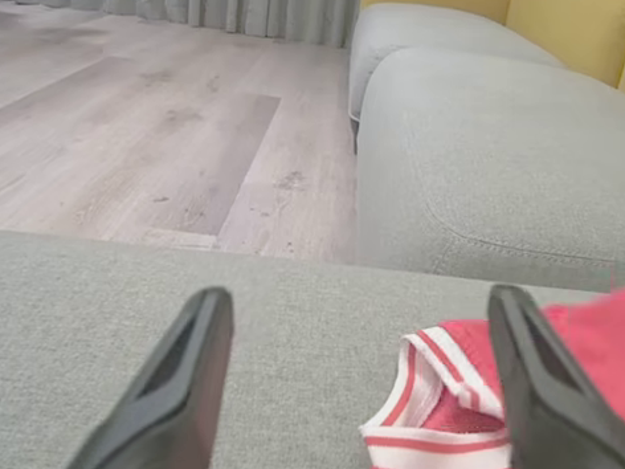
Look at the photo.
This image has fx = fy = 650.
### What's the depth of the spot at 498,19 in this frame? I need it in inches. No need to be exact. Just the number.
104

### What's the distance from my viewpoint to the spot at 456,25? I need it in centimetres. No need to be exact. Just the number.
208

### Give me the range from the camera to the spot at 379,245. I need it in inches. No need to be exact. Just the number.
29

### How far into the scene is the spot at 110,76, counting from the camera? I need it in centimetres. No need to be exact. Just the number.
235

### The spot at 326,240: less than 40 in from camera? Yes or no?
no

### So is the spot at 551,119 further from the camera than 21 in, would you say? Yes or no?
yes

